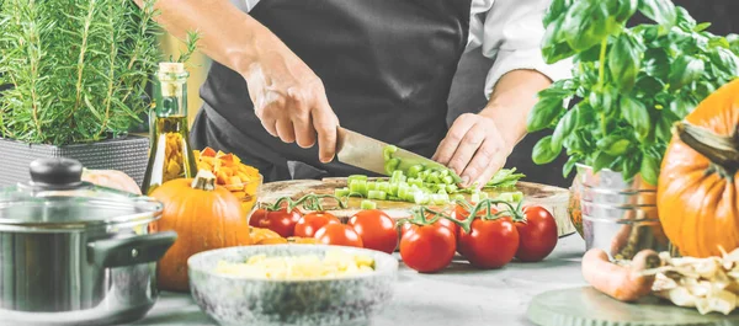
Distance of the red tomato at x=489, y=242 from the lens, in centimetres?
Roughly 173.6 centimetres from the viewpoint.
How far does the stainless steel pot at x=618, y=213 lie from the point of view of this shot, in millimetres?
1634 millimetres from the camera.
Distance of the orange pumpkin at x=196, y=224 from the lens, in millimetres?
1591 millimetres from the camera.
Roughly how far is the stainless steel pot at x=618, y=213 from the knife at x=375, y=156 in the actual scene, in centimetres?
About 79.6 centimetres, straight-line.
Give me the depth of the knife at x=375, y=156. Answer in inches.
93.8 inches from the camera.
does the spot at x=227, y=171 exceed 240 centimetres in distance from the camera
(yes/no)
no
